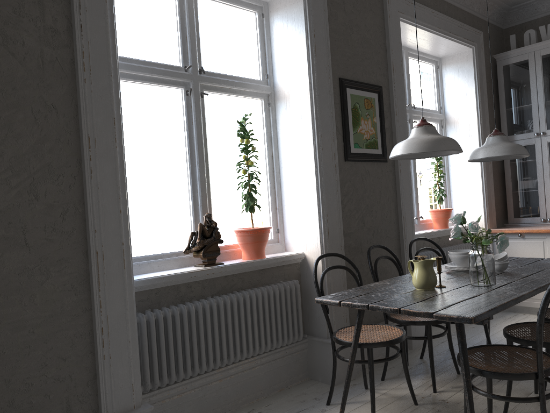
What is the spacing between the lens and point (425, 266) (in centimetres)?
259

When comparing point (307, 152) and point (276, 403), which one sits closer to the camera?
point (276, 403)

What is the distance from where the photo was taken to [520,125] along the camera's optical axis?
202 inches

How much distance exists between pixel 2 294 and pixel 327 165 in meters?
2.09

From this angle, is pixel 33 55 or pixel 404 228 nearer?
pixel 33 55

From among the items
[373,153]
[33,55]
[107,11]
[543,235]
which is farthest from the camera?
[543,235]

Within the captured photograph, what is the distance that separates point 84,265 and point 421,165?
10.3m

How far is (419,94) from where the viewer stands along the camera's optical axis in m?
11.7

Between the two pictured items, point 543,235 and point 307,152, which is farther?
point 543,235

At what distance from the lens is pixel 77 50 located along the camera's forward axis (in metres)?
2.19

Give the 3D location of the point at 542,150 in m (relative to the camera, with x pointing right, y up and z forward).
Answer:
(2.68, 0.60, 5.16)

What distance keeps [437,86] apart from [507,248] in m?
1.89

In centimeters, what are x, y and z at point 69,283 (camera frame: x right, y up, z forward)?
(-102, -35, 215)

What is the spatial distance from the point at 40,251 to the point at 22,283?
15 cm

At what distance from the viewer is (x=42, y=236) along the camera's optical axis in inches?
81.9

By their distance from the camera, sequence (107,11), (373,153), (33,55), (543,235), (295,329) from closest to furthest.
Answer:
(33,55) < (107,11) < (295,329) < (373,153) < (543,235)

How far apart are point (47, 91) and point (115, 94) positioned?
0.98 ft

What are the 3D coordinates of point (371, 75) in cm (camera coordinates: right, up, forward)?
(61, 104, 378)

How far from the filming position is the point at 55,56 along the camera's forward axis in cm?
216

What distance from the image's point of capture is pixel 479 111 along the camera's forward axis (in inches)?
197

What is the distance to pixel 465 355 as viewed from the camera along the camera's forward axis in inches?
83.7

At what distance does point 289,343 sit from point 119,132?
1.77 metres

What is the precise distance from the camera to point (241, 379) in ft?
9.86
